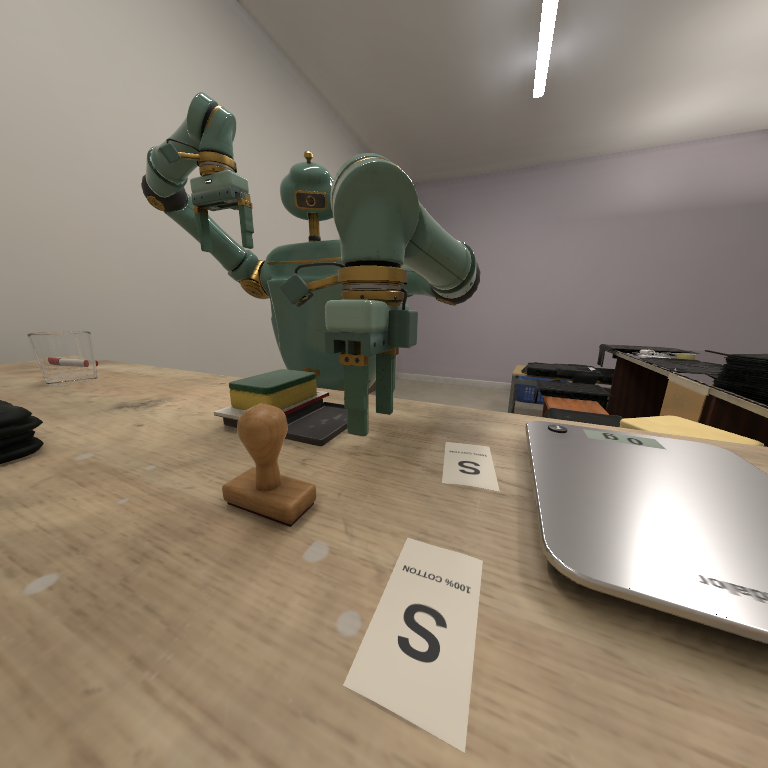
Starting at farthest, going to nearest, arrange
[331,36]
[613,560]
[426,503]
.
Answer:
[331,36] > [426,503] > [613,560]

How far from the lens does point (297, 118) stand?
201.5cm

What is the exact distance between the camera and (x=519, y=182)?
3322mm

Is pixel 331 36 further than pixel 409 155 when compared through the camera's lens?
No

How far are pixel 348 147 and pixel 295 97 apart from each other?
72.7 centimetres

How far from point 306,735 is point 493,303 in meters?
4.052

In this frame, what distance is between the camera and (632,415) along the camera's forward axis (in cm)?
212.0

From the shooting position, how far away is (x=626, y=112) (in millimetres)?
2357

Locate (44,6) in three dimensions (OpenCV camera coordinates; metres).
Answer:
(-1.110, -1.234, 0.945)

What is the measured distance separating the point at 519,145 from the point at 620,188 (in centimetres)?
117.8

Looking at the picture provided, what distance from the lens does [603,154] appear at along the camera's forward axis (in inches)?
117.59

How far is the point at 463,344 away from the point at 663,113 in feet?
8.548

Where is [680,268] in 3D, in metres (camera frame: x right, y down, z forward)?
(3.035, -1.182, 2.960)

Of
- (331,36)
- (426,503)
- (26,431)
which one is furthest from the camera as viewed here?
(331,36)

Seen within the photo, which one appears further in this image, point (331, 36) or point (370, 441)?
point (331, 36)

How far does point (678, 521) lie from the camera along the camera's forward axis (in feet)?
0.566

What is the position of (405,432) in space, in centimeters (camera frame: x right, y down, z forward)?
(2.5, 5.7, 33.9)

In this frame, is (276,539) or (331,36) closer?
(276,539)

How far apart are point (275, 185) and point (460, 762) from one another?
2415 millimetres

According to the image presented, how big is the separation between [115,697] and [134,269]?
161.6 cm

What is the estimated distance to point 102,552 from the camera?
0.169 m

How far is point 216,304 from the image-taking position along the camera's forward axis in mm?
1606

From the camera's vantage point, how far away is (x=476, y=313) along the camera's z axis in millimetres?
3815
